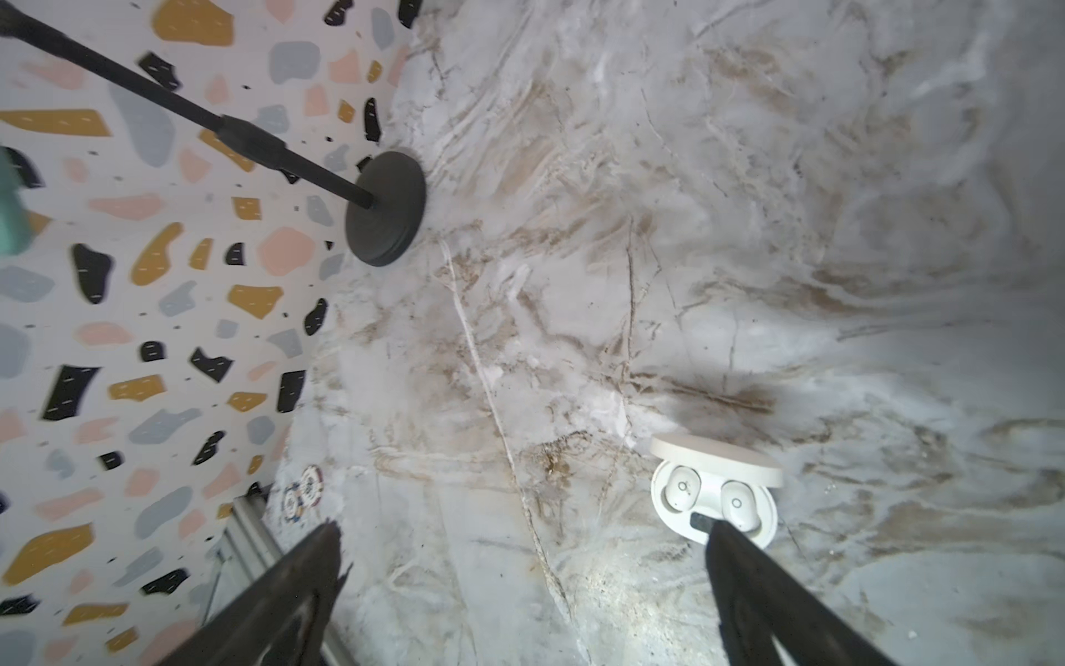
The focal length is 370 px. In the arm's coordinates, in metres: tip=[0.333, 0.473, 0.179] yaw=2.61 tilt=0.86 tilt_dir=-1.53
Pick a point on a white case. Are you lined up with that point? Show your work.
White case: pixel (720, 457)
Going straight down, the gripper lands at: (656, 480)
Gap right in the picture ≈ 0.035 m
Gap up in the picture ≈ 0.015 m
Picture right, in the arm's axes = (cos(yaw), sin(yaw)) = (cos(2.61), sin(2.61)) = (-0.862, 0.507)
Picture up, in the arm's axes = (-sin(yaw), cos(yaw)) = (-0.507, -0.862)
Move = gap right * picture right + gap up * picture up = 0.035 * (-0.862, 0.507) + 0.015 * (-0.507, -0.862) = (-0.038, 0.005) m
New position = tip + move = (0.333, 0.473) + (-0.038, 0.005) = (0.295, 0.478) m
Length of the move = sqrt((-0.038)^2 + 0.005^2) = 0.038 m
Lined up (within 0.02 m)? 0.038 >= 0.02, so no
